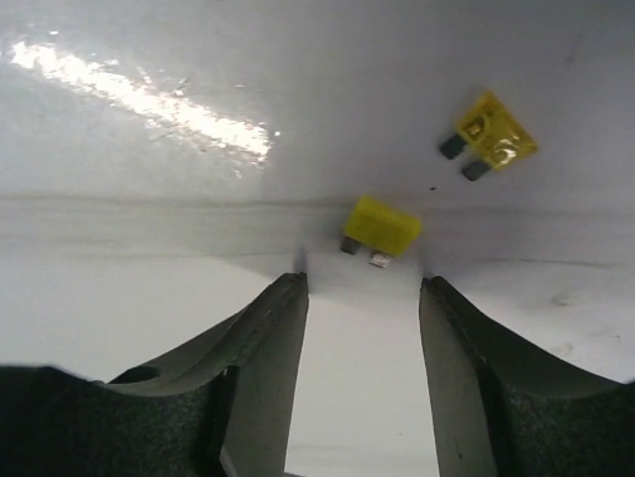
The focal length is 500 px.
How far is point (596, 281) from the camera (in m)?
0.151
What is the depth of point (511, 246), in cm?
14.4
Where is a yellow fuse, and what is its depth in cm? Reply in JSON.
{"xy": [375, 225], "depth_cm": 13.9}
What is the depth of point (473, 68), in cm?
11.6
